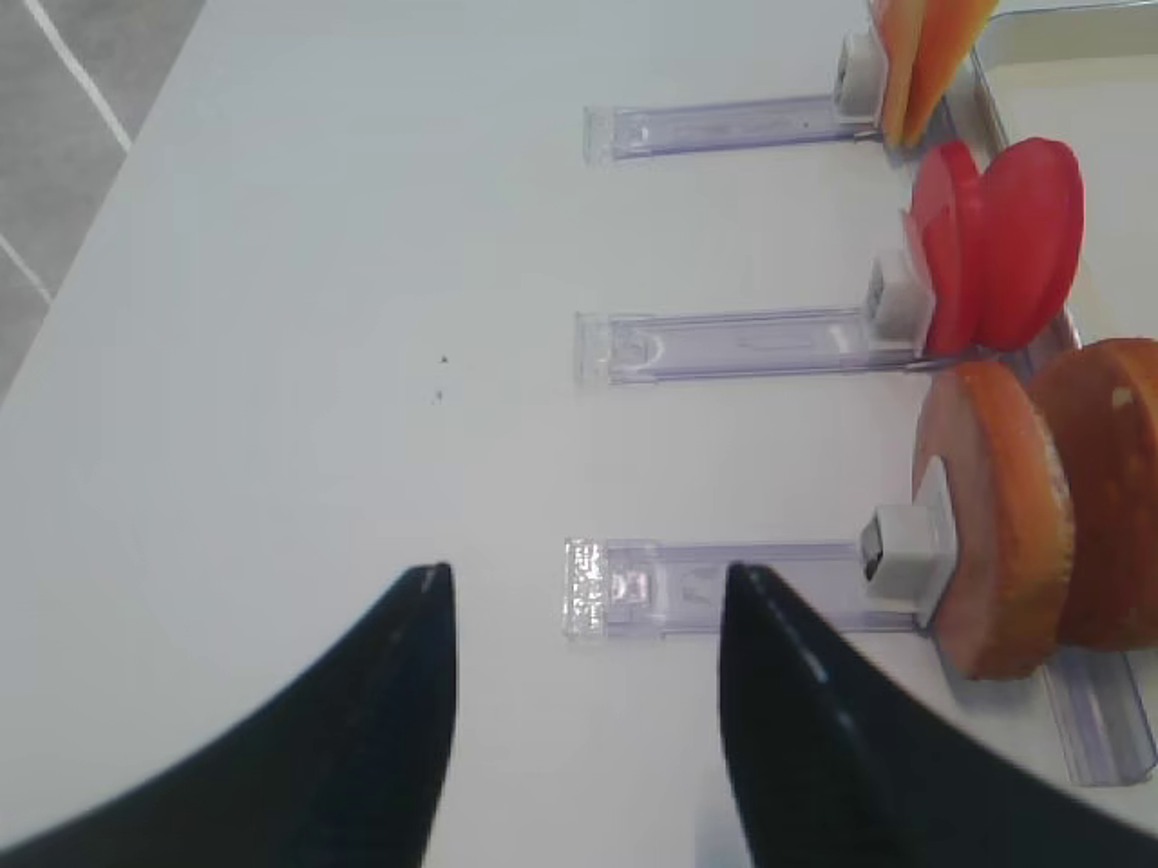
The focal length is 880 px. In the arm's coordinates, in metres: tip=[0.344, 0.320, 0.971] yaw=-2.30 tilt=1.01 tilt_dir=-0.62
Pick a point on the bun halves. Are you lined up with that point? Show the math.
Bun halves: at (1041, 525)
Where the gripper would land, going straight down: (682, 851)
Offset right in the picture ≈ 0.102 m
Offset up in the picture ≈ 0.058 m
Picture right, in the arm's axes = (cos(yaw), sin(yaw)) = (cos(-2.30), sin(-2.30)) = (-0.666, -0.746)
Picture up, in the arm's axes = (-sin(yaw), cos(yaw)) = (0.746, -0.666)
Move = offset right · picture right + offset up · picture up = 0.102 · (-0.666, -0.746) + 0.058 · (0.746, -0.666) = (-0.025, -0.115) m
New position = tip + move = (0.344, 0.320) + (-0.025, -0.115) = (0.319, 0.205) m
Distance to move = √((-0.025)² + (-0.115)²) = 0.118 m
Lined up (within 0.02 m)? 0.118 ≥ 0.02, so no
